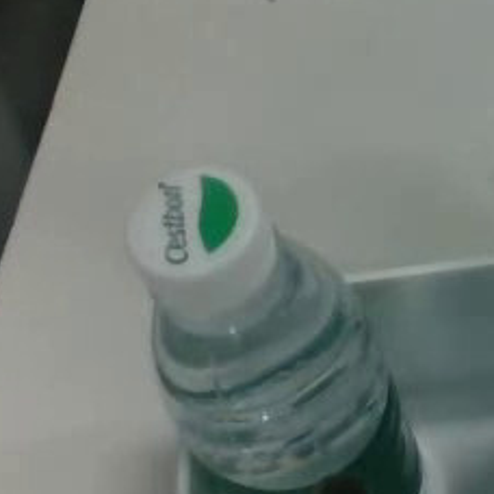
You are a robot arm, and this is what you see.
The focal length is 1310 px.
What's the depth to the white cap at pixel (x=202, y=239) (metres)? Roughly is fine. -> Looks like 0.29 metres.
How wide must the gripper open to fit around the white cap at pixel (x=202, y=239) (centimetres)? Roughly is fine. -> Something like 3 centimetres.
